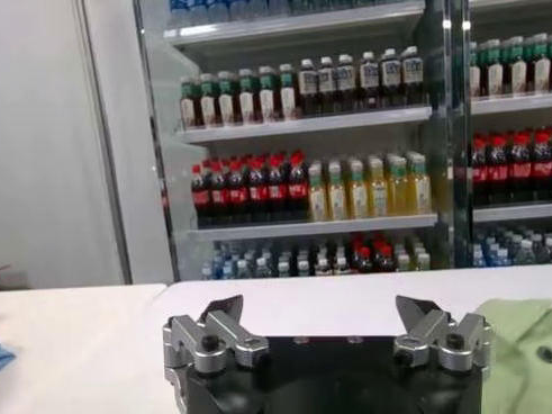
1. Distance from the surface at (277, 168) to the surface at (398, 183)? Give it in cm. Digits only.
43.3
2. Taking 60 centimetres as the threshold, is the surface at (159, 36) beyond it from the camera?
Yes
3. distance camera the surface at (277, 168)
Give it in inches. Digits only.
52.8
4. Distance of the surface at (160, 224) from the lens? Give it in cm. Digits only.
211.3
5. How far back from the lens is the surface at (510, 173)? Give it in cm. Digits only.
121.0
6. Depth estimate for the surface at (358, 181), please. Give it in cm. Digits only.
129.6
